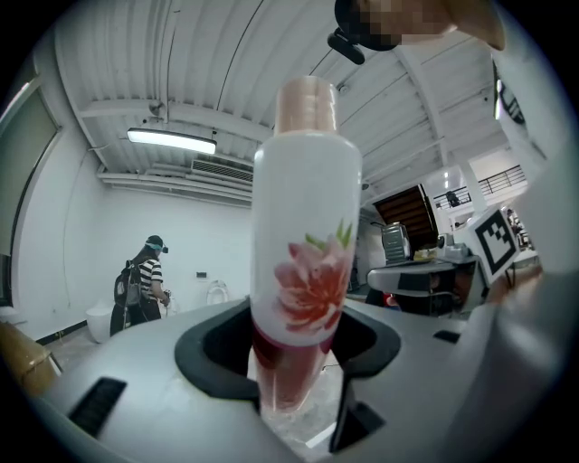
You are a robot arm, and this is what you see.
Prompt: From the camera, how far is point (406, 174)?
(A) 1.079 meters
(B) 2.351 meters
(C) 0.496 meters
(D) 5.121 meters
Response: (B) 2.351 meters

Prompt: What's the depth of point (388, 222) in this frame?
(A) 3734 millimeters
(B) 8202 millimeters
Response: (A) 3734 millimeters

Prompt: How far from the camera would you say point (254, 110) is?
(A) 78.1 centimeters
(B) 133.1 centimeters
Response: (B) 133.1 centimeters

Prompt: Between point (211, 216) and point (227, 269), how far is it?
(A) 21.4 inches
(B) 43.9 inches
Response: (B) 43.9 inches

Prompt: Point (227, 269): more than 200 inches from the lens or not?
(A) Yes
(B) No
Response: (B) No

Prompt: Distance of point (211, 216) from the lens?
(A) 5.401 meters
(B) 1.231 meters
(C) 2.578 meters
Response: (C) 2.578 meters

